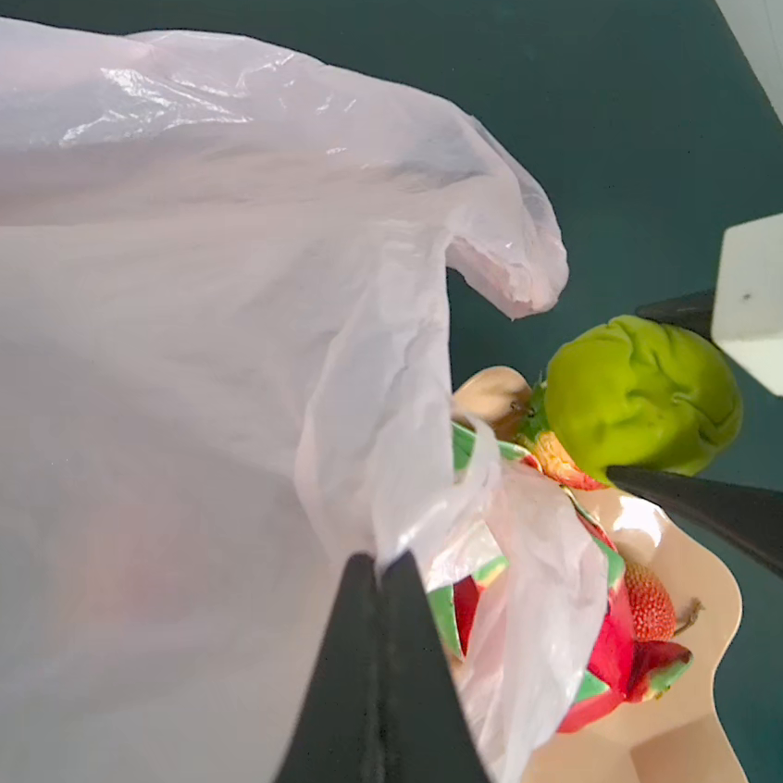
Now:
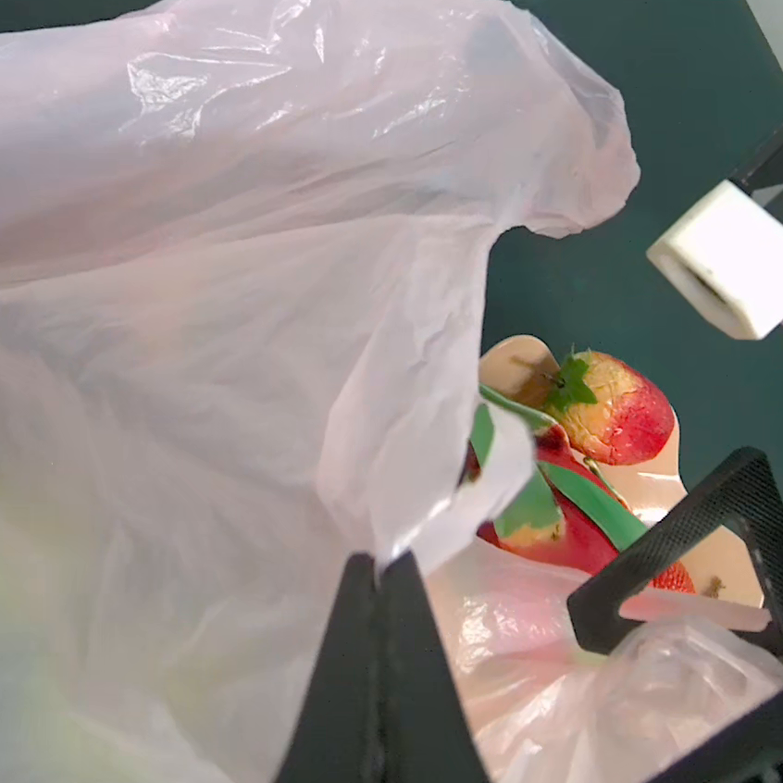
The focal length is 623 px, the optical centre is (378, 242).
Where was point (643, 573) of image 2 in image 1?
moved
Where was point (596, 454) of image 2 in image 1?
[570, 482]
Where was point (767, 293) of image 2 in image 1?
moved
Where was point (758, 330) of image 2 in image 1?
moved
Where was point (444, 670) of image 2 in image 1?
on the gripper
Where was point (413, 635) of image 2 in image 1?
on the gripper
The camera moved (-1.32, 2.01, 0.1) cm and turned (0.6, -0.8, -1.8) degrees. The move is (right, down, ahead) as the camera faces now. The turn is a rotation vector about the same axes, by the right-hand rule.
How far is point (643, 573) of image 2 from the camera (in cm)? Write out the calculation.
Match in image 1: it moved, so can't triangulate
Depth ≈ 20.3 cm
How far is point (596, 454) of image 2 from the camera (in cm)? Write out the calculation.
Match in image 1: (570, 482)
Lens distortion: small, but non-square pixels can throw off triangulation
Depth ≈ 32.6 cm
